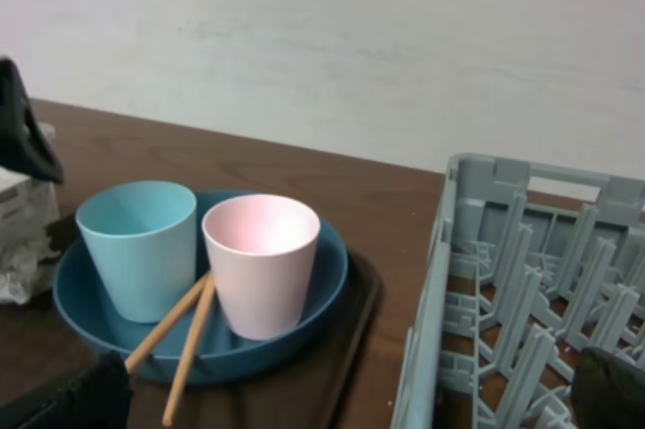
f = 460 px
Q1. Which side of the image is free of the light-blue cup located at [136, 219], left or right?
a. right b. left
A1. a

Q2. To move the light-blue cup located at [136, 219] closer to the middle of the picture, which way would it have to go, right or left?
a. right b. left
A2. a

